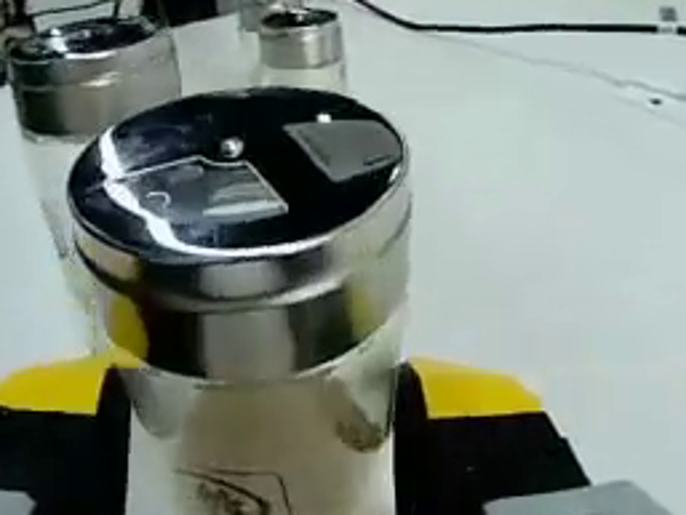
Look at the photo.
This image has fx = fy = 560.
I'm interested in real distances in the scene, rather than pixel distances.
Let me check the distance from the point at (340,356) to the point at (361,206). 2.3 centimeters
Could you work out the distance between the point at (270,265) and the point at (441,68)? 42.9 centimeters
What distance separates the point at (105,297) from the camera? 7.7 centimeters
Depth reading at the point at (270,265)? 6.6 centimeters
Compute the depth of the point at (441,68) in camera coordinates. 45.3 centimeters
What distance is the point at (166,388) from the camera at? 8.3 centimeters
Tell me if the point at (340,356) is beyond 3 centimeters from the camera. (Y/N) Y
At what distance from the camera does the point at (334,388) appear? 8.5 centimeters
